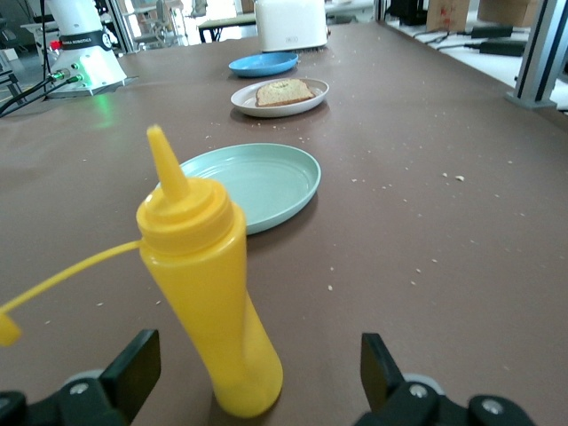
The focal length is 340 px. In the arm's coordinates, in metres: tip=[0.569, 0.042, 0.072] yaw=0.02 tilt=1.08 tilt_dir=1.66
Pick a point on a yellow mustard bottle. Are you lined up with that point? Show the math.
Yellow mustard bottle: at (192, 226)
Where the gripper would land if lowered vertically: (284, 415)
Gap right in the image: about -0.016 m
Gap up in the image: about 0.003 m
Image right, in the arm's axes = (cos(yaw), sin(yaw)) = (cos(0.02), sin(0.02)) = (1.000, 0.020)
Image up, in the arm's axes = (-sin(yaw), cos(yaw)) = (-0.020, 1.000)
Move = gap right * image right + gap up * image up = -0.016 * (1.000, 0.020) + 0.003 * (-0.020, 1.000) = (-0.016, 0.003) m
Target = tip + move = (0.569, 0.042) + (-0.016, 0.003) = (0.553, 0.045) m
Length of the move = sqrt((-0.016)^2 + 0.003^2) = 0.016 m
Lined up (within 0.02 m)? 0.016 < 0.02, so yes
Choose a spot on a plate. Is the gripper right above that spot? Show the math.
Plate: at (271, 179)
Where the gripper would land if lowered vertically: (284, 415)
Gap right in the image: about -0.014 m
Gap up in the image: about 0.284 m
Image right, in the arm's axes = (cos(yaw), sin(yaw)) = (cos(0.02), sin(0.02)) = (1.000, 0.020)
Image up, in the arm's axes = (-sin(yaw), cos(yaw)) = (-0.020, 1.000)
Move = gap right * image right + gap up * image up = -0.014 * (1.000, 0.020) + 0.284 * (-0.020, 1.000) = (-0.020, 0.284) m
Target = tip + move = (0.569, 0.042) + (-0.020, 0.284) = (0.549, 0.326) m
Length of the move = sqrt((-0.020)^2 + 0.284^2) = 0.285 m
Lined up (within 0.02 m)? 0.285 >= 0.02, so no
